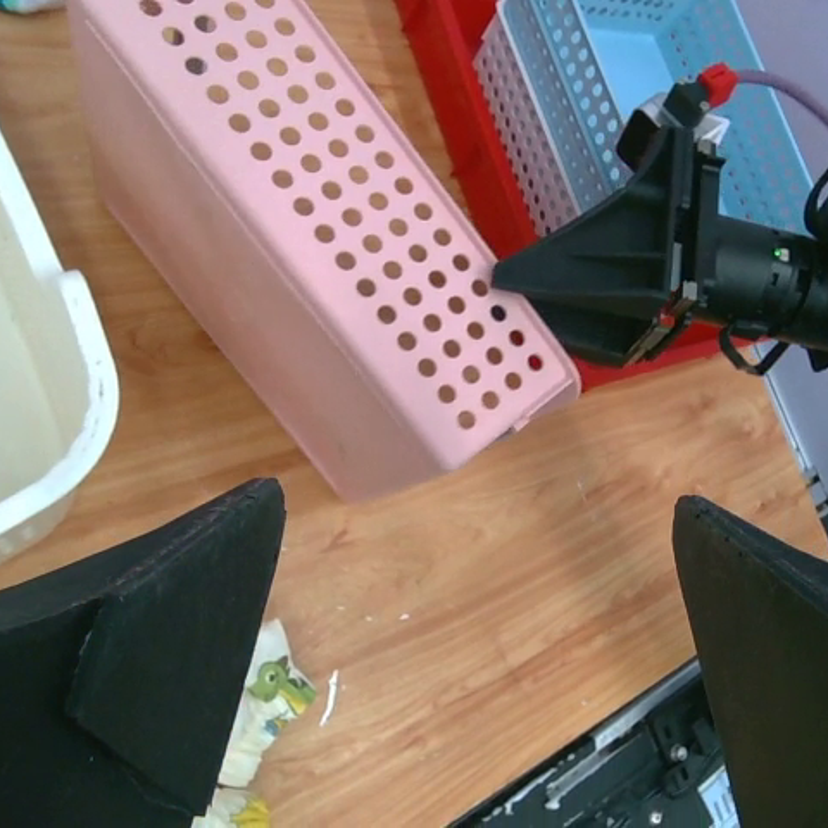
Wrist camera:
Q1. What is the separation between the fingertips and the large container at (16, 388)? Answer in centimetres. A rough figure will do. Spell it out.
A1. thirty-six centimetres

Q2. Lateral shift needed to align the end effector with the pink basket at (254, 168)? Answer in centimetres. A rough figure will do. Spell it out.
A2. left ten centimetres

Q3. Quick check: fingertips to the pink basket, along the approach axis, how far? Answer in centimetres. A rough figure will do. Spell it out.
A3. eighteen centimetres

